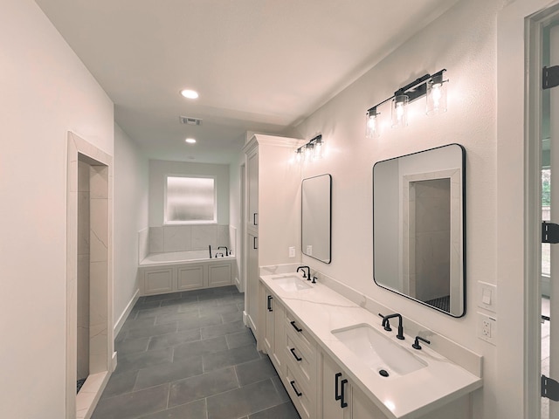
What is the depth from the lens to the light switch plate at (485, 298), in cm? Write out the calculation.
Edge pixels: (487, 282), (486, 310)
Real span parallel to the image plane ~ 12.7 cm
Apparent span = sqrt((487 - 486)**2 + (310 - 282)**2) = 28 px
Focal length ~ 230 px
Depth = focal length * real span / apparent span = 230 * 12.7 / 28 = 104.3 cm
